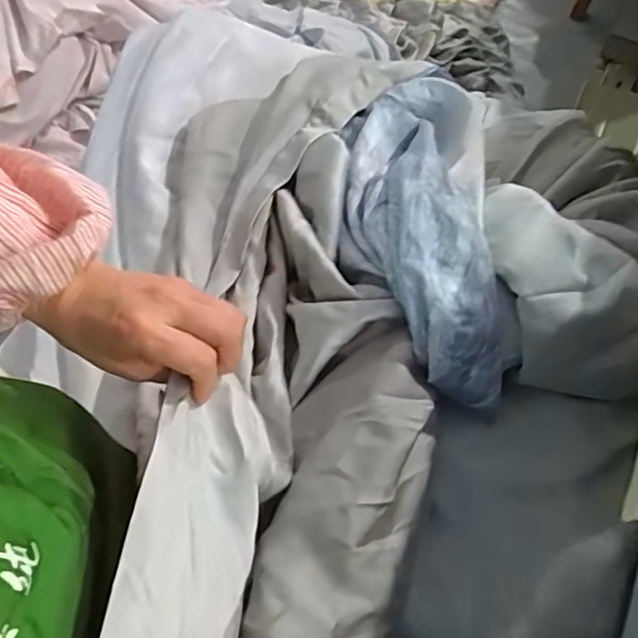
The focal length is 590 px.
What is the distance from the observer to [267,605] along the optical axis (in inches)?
13.51

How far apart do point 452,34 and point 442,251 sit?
123.4 cm

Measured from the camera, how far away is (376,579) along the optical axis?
0.359 m

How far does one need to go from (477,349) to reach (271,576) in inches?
7.81

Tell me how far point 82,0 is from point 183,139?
0.851 metres

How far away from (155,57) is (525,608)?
704 millimetres

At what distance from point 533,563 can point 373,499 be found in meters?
0.132

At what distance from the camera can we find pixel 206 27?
2.542ft

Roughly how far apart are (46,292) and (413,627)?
0.310m

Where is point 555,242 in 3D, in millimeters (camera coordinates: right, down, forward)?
(155, -50, 390)

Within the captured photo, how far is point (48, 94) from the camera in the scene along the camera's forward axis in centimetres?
120.2

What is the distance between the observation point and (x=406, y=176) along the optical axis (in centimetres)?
45.6

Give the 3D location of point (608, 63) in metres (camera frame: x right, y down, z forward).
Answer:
(0.726, -0.641, 1.495)

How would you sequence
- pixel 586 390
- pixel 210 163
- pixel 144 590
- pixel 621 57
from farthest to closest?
pixel 621 57, pixel 210 163, pixel 586 390, pixel 144 590

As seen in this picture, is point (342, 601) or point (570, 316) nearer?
point (342, 601)

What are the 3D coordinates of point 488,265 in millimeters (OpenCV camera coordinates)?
(112, -36, 391)

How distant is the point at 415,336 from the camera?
40.8cm

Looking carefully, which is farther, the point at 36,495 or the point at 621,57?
the point at 621,57

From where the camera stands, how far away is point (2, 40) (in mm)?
1137

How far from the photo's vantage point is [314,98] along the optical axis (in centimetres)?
55.8

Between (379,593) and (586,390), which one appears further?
(586,390)

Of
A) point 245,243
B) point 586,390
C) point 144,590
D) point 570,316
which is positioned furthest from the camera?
point 245,243

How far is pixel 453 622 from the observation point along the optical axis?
388 mm
